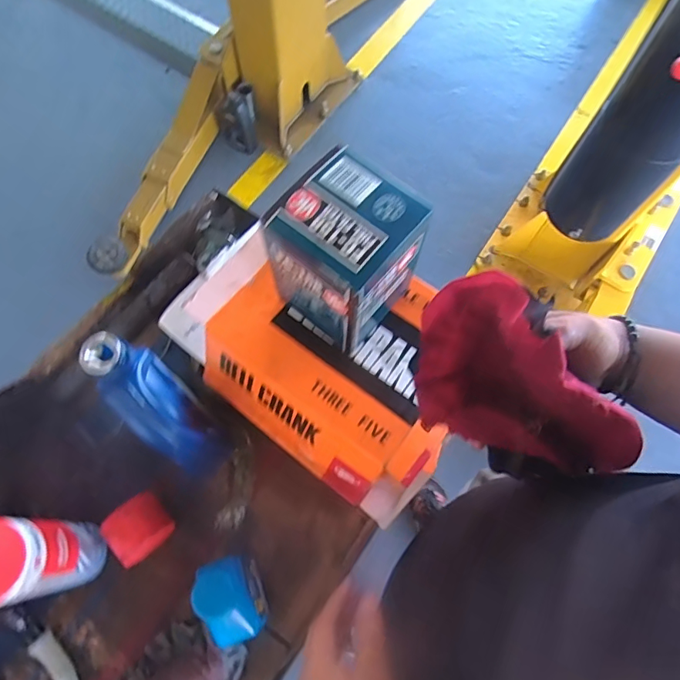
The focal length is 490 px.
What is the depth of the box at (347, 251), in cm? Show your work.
Edge pixels: (402, 185), (294, 310)
Physical size ≈ 15.4 cm
Size in the image = sqrt((402 - 294)^2 + (310 - 185)^2) = 165 px
Distance from the camera = focal length * physical size / size in the image = 490 * 15.4 / 165 = 45.7 cm
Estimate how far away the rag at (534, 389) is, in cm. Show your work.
Edge pixels: (421, 421), (637, 422)
Physical size ≈ 15.2 cm
Size in the image = sqrt((637 - 421)^2 + (422 - 421)^2) = 216 px
Distance from the camera = focal length * physical size / size in the image = 490 * 15.2 / 216 = 34.5 cm
